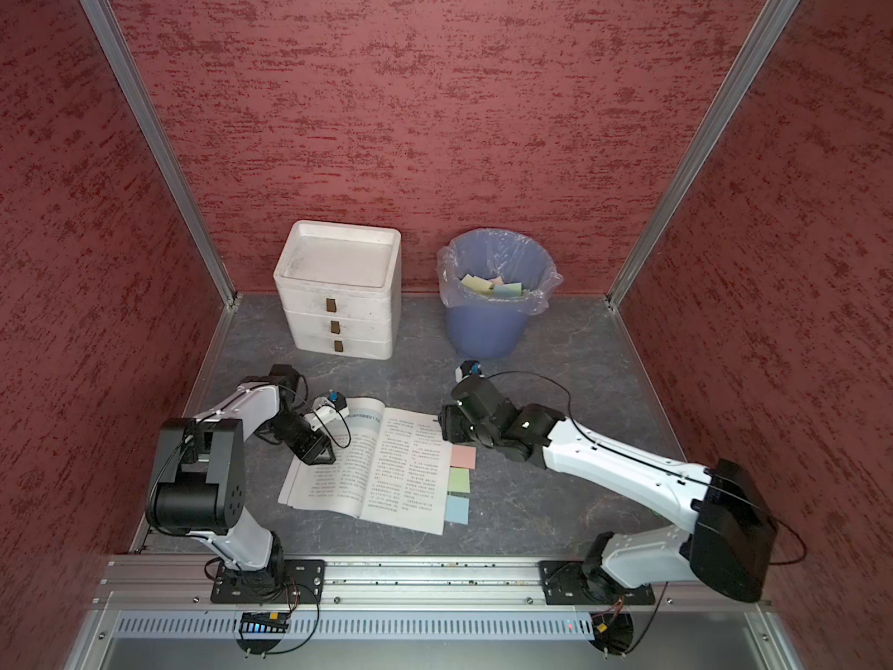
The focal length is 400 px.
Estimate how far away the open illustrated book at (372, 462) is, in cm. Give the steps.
True size ≈ 25.4 cm
Endpoints: (361, 519), (384, 405)
Size in pixels = √((384 − 361)² + (519 − 405)²) = 116 px
Distance = focal length × true size / size in pixels = 400 × 25.4 / 116 = 87.6 cm
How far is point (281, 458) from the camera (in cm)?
91.2
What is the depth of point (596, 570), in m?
0.653
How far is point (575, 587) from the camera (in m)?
0.746
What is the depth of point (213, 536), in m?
0.486
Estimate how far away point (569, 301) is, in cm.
122.7
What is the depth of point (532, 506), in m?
0.849
